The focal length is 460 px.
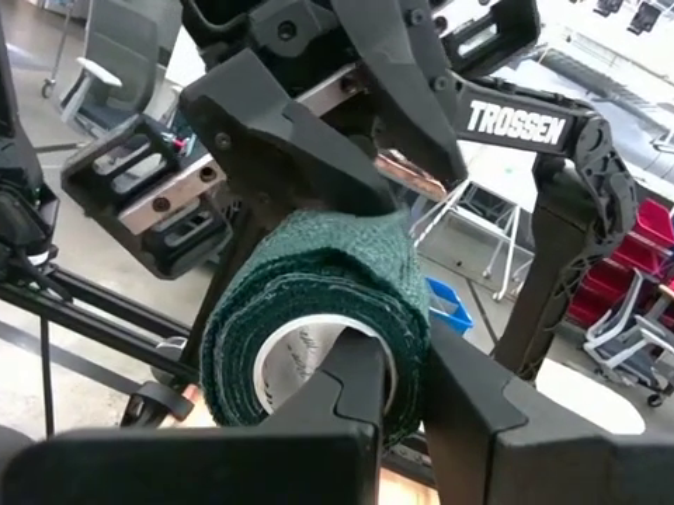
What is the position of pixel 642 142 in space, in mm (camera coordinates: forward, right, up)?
(4496, 3153, 1139)

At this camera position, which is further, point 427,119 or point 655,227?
point 655,227

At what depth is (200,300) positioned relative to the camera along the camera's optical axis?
87.69 inches

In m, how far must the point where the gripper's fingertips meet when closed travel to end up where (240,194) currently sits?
0.079

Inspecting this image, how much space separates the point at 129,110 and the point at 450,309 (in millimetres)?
2171

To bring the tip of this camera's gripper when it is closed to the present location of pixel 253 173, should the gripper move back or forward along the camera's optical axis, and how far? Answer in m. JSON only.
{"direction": "forward", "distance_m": 0.043}

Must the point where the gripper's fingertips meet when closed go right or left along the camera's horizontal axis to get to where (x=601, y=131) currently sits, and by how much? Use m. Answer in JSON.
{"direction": "right", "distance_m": 0.197}

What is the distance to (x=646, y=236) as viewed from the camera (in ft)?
12.693

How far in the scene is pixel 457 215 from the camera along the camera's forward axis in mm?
4684

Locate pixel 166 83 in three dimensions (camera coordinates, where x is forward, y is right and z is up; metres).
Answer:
(3.235, -1.197, 1.191)

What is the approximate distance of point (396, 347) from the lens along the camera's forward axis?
0.086 metres

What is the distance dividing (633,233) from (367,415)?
4.707 m

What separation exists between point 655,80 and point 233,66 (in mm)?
5235

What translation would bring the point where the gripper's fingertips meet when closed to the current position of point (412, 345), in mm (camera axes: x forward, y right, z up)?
(-23, -1, 2)

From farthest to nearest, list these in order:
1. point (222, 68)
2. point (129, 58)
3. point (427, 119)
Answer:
point (129, 58) > point (222, 68) > point (427, 119)

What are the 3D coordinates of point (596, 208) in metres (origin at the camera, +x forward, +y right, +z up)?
(0.385, 0.228, 0.039)

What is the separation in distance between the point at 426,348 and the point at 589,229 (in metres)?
0.373

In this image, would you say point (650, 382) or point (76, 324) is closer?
point (76, 324)

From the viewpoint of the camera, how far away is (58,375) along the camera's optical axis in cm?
154.4

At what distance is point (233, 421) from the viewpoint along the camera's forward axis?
0.309ft

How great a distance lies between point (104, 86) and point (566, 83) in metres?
4.250

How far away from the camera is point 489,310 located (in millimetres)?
4078

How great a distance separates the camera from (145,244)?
0.574 ft

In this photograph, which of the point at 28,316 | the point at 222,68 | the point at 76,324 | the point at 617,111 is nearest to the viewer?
the point at 222,68

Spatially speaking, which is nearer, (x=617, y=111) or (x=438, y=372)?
(x=438, y=372)

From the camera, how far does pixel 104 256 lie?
2.220 metres

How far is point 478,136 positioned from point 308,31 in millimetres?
195
